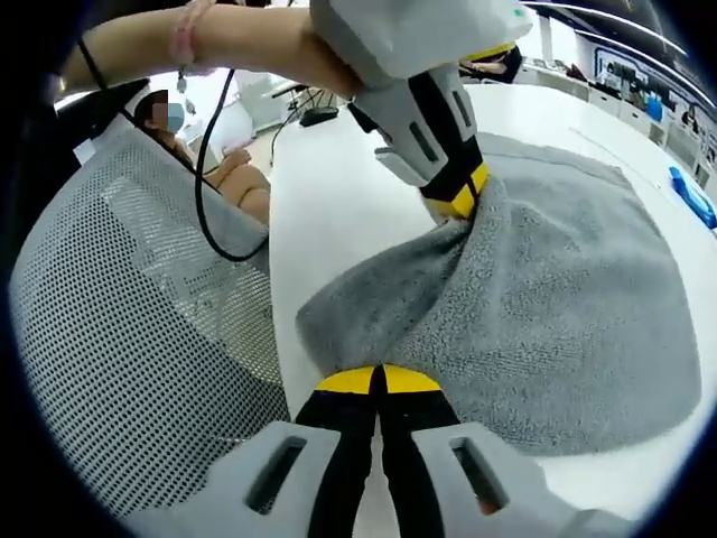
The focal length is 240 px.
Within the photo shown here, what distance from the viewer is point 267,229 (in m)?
0.246

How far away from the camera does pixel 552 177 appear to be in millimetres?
190

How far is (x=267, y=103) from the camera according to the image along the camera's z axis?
8.852 ft

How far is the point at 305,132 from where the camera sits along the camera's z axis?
1.510ft

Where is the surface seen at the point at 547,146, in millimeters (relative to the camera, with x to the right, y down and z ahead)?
(253, -165, 240)

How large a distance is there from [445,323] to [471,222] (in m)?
0.077

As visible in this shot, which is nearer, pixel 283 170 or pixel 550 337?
pixel 550 337

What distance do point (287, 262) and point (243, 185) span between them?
29.11 inches

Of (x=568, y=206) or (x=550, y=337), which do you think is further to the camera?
(x=568, y=206)

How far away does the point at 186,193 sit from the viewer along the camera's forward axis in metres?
0.159

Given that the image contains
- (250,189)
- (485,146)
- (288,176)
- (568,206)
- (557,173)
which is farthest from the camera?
(250,189)

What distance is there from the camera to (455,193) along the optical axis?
143 millimetres

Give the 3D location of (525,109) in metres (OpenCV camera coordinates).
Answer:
(0.358, -0.352, 0.376)

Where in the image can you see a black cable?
(199, 177)

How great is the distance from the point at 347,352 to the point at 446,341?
2.12 inches

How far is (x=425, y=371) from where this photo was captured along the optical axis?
0.110 meters

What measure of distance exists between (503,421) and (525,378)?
0.026m

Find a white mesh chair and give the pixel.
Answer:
[124,336]

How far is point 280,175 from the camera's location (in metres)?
0.328
